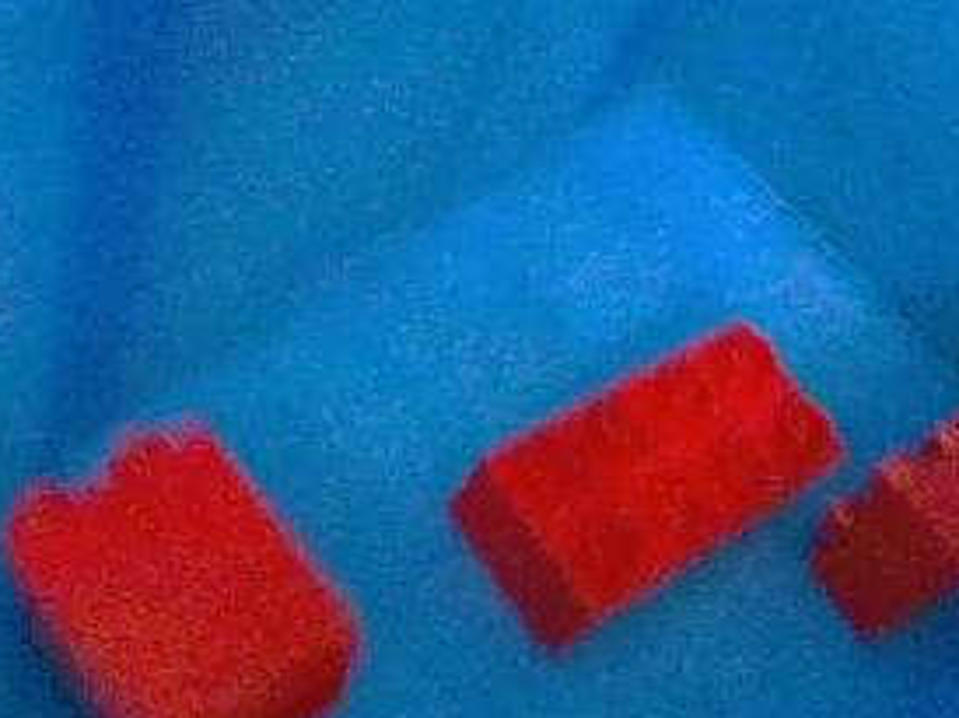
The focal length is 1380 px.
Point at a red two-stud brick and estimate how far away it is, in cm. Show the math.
Position in the image: (169, 586)
Edges: (71, 678), (283, 529)
Apparent size = sqrt((283 - 71)^2 + (678 - 529)^2) = 259 px
True size ≈ 3.4 cm
Distance from the camera = focal length * true size / apparent size = 1380 * 3.4 / 259 = 18.1 cm
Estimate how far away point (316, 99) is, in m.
0.189
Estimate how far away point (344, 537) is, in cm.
22.9
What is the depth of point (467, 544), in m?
0.235
